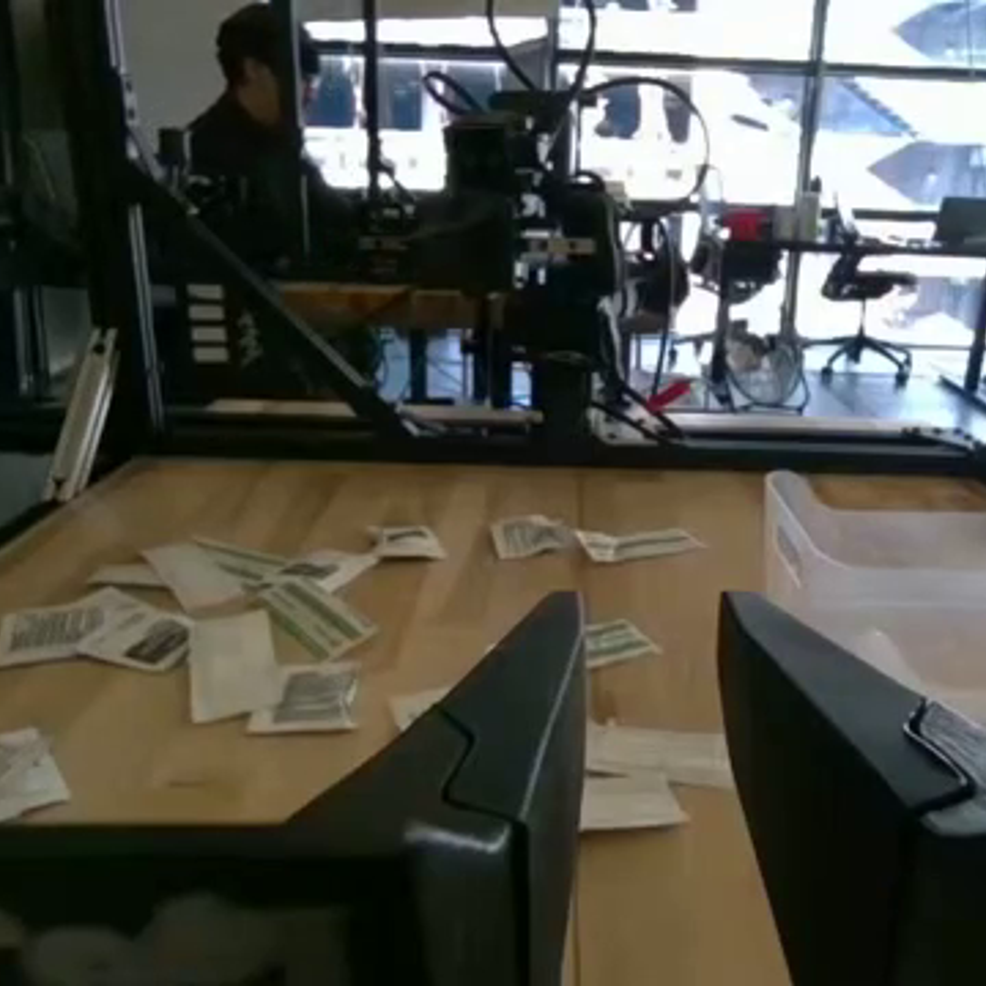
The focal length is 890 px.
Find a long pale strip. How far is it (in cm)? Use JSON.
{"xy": [236, 672], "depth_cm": 43.9}
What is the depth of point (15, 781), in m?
0.350
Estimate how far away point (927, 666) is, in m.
0.420
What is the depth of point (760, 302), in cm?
411.2
